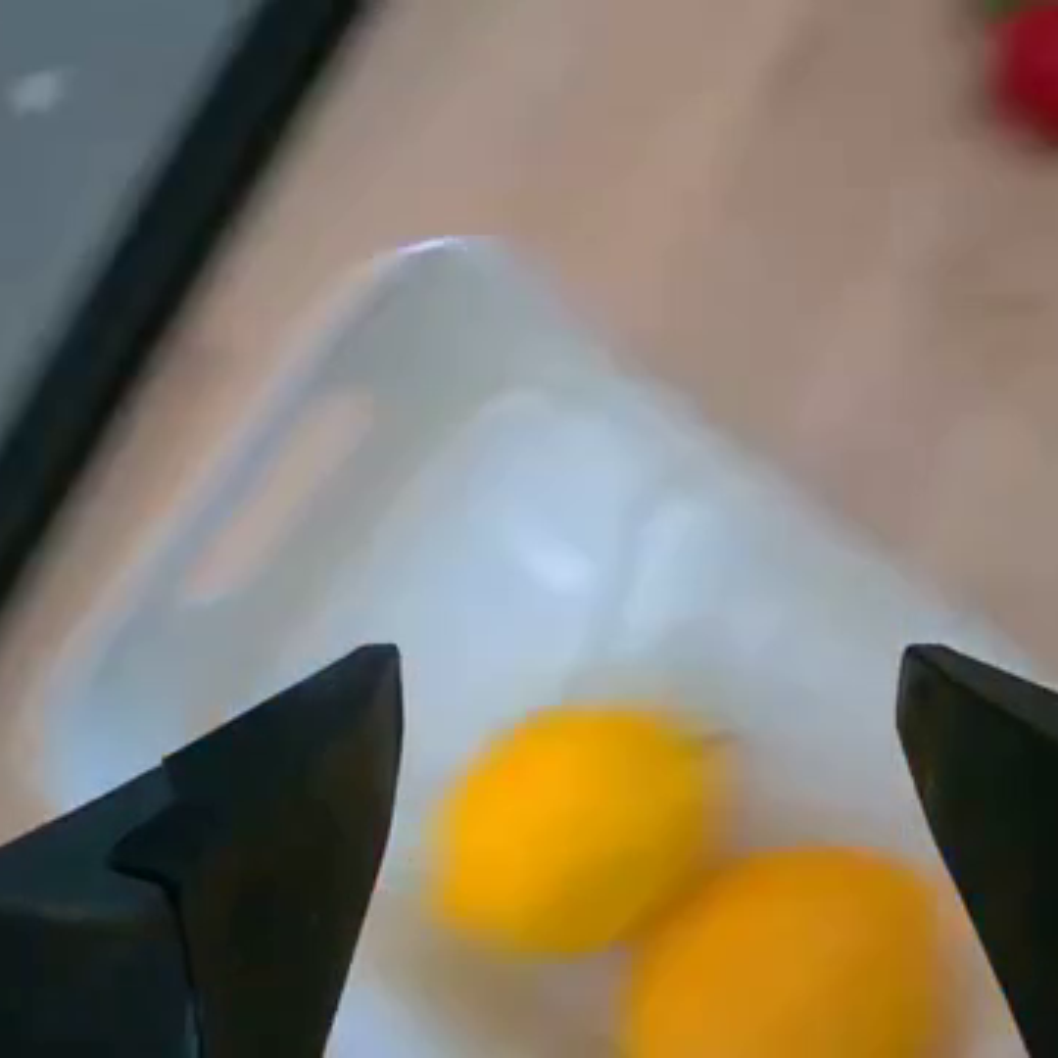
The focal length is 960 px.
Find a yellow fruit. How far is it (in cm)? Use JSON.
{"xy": [786, 971], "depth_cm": 18.4}
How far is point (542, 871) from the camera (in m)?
0.191
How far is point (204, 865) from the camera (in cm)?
6.1
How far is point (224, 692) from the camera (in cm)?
25.5
